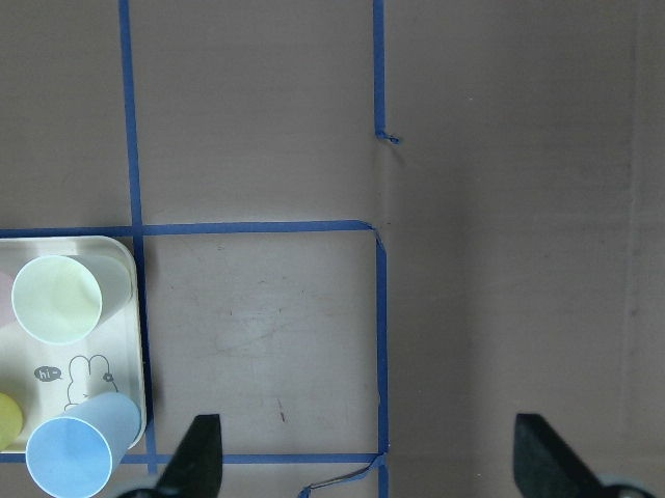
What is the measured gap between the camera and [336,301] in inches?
18.81

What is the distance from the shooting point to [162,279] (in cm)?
48.3

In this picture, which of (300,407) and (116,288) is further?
(300,407)

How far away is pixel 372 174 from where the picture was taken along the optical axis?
0.46 m

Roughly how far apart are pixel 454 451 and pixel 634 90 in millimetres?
390

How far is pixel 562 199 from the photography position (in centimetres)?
46.0

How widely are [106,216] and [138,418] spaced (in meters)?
0.20

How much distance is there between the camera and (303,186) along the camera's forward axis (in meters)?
0.47

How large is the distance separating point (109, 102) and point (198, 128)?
0.295 ft

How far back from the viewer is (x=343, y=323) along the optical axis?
0.48m

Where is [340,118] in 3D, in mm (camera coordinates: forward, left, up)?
(459, -5, 126)

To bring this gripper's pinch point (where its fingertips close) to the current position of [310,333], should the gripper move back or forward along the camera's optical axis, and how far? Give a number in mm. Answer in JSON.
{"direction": "forward", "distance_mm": 322}

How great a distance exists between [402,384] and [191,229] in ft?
0.85

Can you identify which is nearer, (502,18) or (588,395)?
(502,18)

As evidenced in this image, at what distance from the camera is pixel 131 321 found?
486 millimetres

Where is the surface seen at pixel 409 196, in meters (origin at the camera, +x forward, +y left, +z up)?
(0.464, -0.072, 0.053)

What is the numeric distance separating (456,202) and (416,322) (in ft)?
0.41

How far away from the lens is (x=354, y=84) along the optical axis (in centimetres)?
45.5

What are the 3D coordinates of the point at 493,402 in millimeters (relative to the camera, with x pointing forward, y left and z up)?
(483, -158, -152)

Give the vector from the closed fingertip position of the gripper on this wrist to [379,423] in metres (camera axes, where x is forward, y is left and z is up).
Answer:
(0.329, -0.033, -0.118)

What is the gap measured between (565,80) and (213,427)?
45.1 cm

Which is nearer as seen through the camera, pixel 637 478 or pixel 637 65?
pixel 637 65

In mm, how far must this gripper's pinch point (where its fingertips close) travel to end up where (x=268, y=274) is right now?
328

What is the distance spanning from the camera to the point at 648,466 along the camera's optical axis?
484 mm

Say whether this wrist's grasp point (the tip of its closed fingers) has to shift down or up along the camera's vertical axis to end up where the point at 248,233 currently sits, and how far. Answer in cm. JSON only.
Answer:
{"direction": "up", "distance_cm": 7.4}
